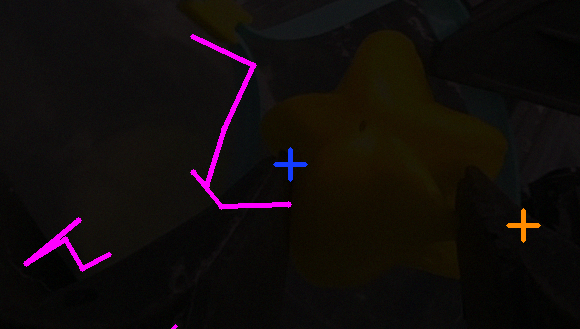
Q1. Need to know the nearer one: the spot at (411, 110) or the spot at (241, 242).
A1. It's the spot at (241, 242).

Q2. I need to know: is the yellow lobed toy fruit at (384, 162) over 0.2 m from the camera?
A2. no

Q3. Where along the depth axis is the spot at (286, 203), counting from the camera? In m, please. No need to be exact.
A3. Close to 0.14 m.

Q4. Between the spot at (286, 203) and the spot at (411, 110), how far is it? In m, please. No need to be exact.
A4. Straight line: 0.03 m.

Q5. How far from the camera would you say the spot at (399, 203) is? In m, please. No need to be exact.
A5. It's about 0.13 m away.

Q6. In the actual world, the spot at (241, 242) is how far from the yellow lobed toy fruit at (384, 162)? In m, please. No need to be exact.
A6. Approximately 0.04 m.

